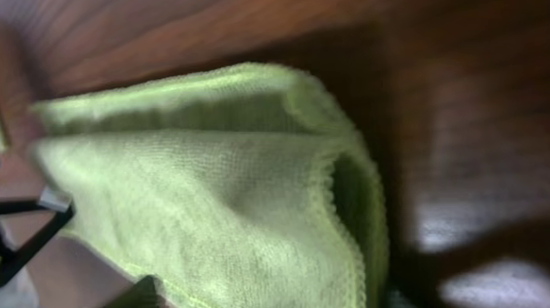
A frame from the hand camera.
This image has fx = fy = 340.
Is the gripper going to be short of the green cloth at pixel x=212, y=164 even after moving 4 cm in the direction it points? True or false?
False.
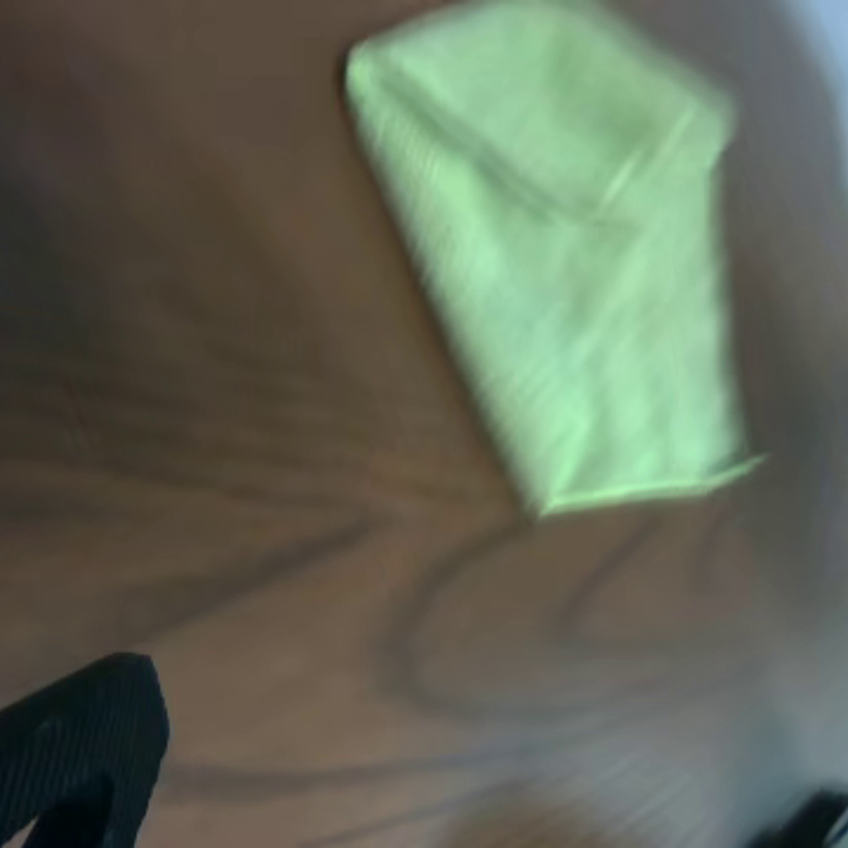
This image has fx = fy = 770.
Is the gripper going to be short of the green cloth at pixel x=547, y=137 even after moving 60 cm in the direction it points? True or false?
False.
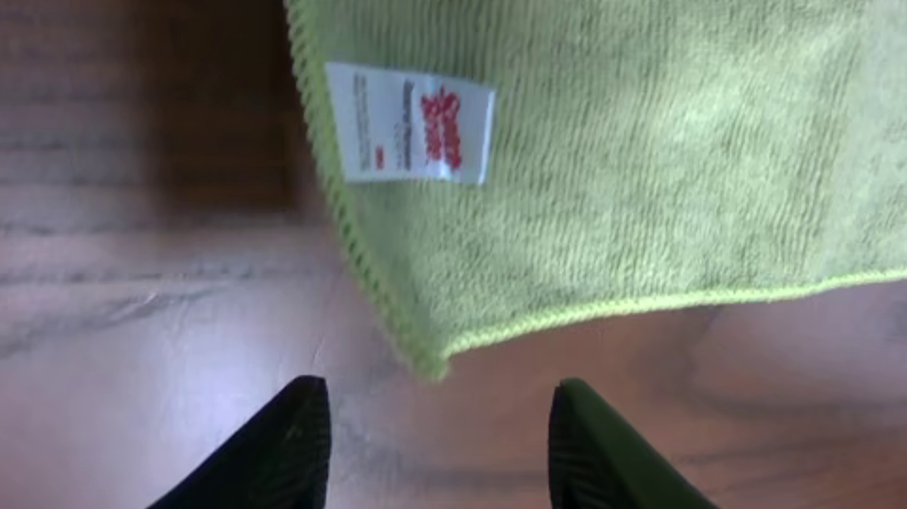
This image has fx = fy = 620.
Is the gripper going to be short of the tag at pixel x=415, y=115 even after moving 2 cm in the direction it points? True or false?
True.
